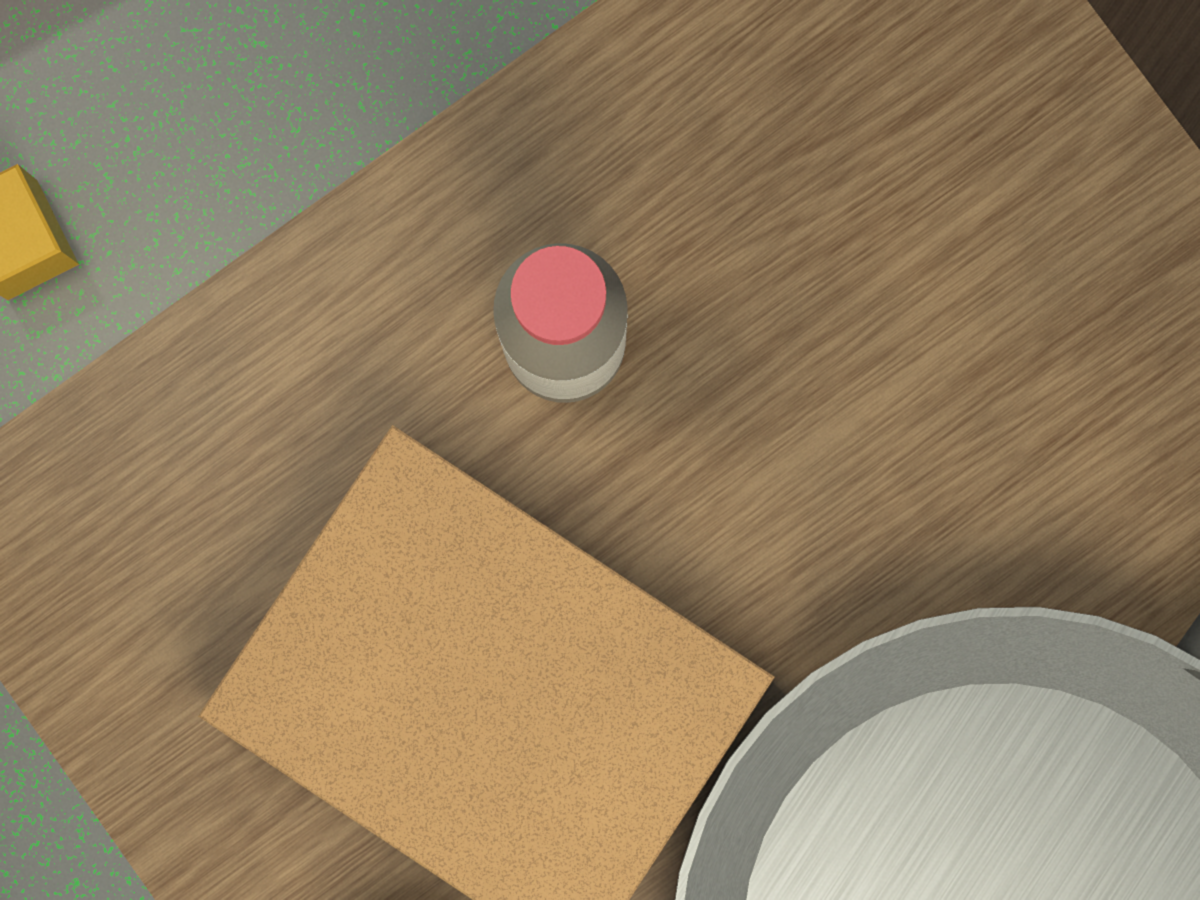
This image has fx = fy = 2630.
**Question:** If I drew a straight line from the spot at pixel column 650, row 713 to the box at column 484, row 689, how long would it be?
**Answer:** ~0.058m

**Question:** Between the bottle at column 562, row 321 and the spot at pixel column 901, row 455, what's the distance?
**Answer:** ~0.184m

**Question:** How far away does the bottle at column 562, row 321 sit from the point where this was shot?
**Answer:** ~0.828m

